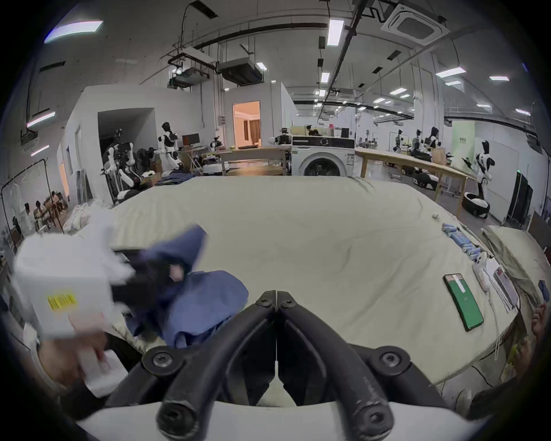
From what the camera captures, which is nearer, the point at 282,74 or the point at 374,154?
the point at 374,154

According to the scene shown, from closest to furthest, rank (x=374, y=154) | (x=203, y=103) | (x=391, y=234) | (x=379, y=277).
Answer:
(x=379, y=277) → (x=391, y=234) → (x=374, y=154) → (x=203, y=103)

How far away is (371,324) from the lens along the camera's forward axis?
0.671 feet

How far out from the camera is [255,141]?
21.333ft

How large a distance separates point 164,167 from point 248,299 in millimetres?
5362

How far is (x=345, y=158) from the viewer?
4.462 ft

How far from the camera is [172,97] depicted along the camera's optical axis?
147.85 inches

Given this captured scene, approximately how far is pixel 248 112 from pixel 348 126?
15.514 feet

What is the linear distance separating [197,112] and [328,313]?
7134mm

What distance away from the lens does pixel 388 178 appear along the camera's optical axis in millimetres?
3847

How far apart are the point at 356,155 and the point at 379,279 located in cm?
139.7

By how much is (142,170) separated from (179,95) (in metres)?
3.026

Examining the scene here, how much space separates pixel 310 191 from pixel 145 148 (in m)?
5.794

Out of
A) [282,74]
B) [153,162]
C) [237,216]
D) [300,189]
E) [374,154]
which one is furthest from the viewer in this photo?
[282,74]

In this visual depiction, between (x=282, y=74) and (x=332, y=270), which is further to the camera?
(x=282, y=74)

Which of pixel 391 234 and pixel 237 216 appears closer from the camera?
pixel 391 234

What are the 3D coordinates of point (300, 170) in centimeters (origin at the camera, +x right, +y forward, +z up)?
(24.1, 151.8, 47.4)

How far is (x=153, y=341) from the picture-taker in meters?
0.173

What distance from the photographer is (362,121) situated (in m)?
6.248

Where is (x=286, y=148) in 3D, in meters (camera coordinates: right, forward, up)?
(0.102, 1.479, 0.694)

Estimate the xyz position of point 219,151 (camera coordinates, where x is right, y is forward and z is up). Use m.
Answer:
(-0.630, 1.689, 0.775)

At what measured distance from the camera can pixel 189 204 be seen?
27.42 inches

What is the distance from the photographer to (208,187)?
92.3cm
